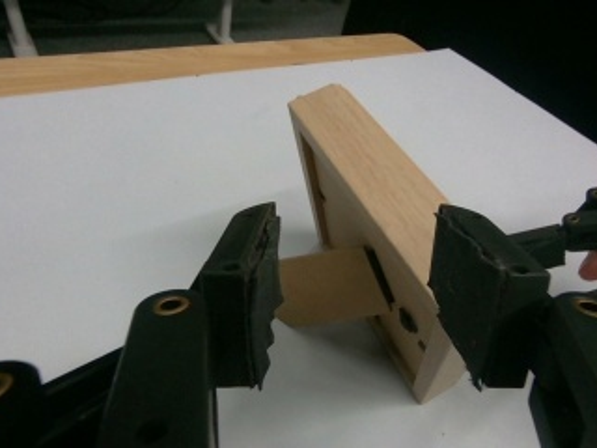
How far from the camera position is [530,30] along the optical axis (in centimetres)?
82.5

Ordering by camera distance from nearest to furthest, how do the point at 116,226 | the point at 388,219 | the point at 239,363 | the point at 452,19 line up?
the point at 239,363 < the point at 388,219 < the point at 116,226 < the point at 452,19

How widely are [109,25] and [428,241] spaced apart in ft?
6.581

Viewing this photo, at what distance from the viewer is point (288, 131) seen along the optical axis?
14.33 inches

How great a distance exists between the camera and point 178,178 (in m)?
0.296

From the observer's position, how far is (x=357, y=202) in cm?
15.0

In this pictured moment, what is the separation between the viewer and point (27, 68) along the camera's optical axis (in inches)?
15.18

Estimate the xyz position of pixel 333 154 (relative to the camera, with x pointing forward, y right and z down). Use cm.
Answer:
(16.0, 1.4, -2.8)

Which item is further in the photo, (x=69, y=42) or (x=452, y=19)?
(x=69, y=42)

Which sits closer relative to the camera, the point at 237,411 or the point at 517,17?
the point at 237,411

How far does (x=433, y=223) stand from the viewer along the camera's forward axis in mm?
138

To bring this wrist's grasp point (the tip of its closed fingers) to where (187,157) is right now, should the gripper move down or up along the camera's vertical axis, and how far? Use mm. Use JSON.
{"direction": "up", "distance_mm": 58}

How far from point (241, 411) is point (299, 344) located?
47mm

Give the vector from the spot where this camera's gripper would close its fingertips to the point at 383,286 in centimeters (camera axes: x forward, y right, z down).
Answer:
(6.7, 2.3, 2.0)

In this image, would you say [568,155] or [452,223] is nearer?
[452,223]

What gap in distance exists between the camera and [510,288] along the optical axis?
0.069 m

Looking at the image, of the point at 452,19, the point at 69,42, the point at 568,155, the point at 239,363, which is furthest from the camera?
the point at 69,42

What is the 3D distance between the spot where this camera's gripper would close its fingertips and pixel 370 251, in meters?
0.069

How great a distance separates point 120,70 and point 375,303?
1.208 ft

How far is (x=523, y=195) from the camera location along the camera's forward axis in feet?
1.215

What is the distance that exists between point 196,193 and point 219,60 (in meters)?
0.245

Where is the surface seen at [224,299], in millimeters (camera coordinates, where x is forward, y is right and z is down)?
(73, -13, 14)

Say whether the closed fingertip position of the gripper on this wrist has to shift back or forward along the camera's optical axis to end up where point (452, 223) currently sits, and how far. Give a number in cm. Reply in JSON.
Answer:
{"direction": "back", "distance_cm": 2.3}

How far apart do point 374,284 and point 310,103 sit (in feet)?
0.280

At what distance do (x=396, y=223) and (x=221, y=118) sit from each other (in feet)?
0.841

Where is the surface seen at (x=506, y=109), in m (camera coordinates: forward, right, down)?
(0.495, 0.262, -0.144)

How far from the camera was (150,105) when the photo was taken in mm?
350
